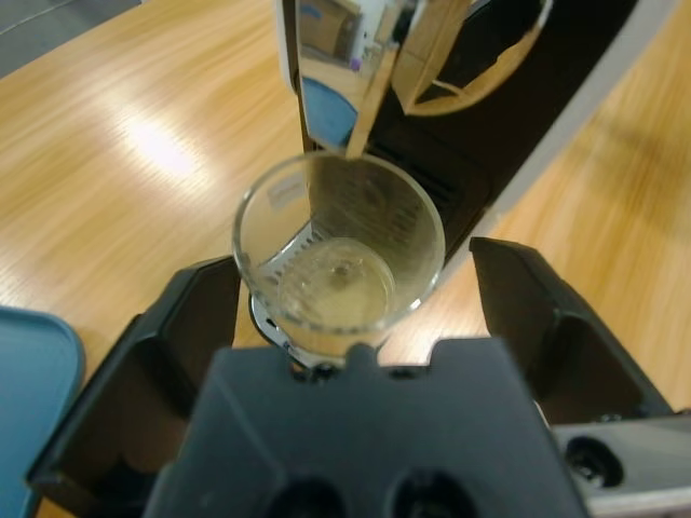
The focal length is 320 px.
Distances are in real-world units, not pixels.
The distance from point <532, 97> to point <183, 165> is 24.5 cm.
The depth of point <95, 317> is 19.3 cm.
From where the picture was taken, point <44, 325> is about 18.5 cm away.
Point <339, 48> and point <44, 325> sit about 22.7 cm from each other.
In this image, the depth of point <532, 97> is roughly 7.7 cm.
